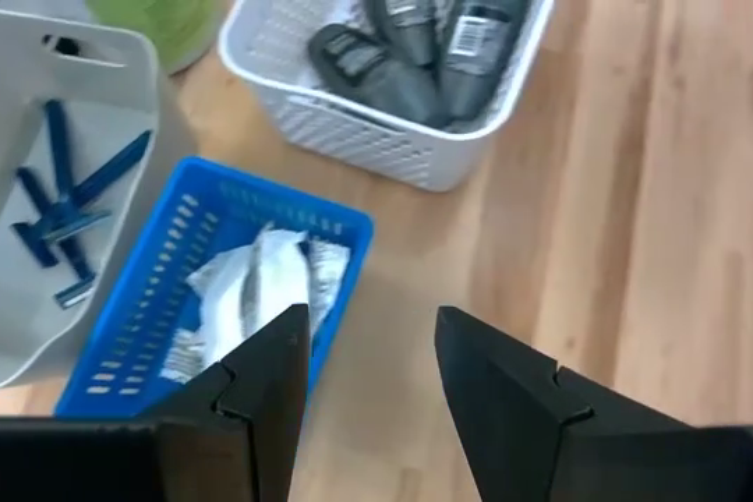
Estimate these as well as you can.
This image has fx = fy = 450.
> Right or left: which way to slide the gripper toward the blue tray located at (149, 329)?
left
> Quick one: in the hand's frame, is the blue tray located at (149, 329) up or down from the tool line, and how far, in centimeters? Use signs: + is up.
-7
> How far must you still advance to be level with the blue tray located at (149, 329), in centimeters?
13
